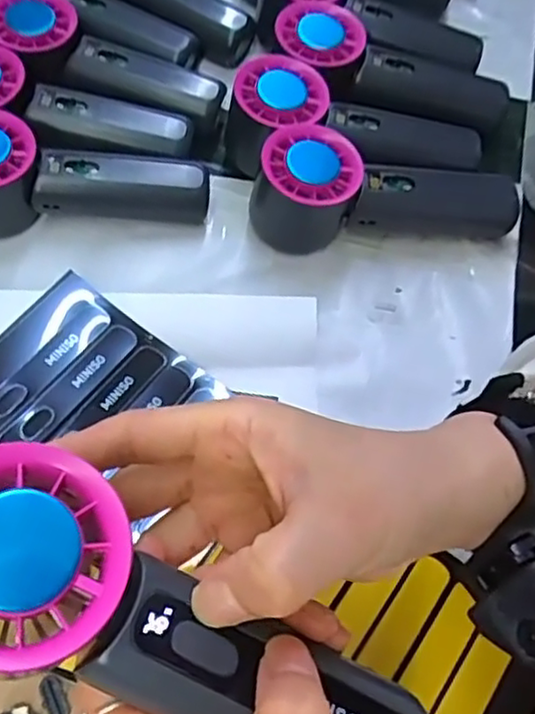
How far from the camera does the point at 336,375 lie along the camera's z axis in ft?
1.252

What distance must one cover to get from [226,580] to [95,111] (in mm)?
331

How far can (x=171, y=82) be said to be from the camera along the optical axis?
431 millimetres

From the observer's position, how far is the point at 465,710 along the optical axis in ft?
0.984

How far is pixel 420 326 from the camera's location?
1.317 ft

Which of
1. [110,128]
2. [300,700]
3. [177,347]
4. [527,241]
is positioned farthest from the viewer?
[527,241]

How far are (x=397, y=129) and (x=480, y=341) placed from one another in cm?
13.7

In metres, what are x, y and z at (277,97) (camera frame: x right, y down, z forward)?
(0.004, -0.151, 0.399)

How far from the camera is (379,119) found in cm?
41.9

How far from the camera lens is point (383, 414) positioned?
1.237ft

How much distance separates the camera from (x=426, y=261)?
16.70 inches

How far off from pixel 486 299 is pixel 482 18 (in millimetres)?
247

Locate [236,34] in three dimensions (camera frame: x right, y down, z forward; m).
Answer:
(-0.023, -0.223, 0.471)

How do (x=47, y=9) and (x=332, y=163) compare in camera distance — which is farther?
(x=47, y=9)

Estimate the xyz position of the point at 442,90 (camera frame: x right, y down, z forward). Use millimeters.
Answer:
(111, -171, 448)

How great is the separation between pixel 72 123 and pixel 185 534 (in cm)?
28.6

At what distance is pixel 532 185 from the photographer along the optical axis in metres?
0.683

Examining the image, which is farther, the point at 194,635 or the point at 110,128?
the point at 110,128

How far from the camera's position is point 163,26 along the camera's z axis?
0.454m

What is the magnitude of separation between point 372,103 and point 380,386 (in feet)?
0.585

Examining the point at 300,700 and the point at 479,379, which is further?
the point at 479,379

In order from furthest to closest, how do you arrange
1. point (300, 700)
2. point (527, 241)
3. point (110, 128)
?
1. point (527, 241)
2. point (110, 128)
3. point (300, 700)

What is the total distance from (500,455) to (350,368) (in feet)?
0.474
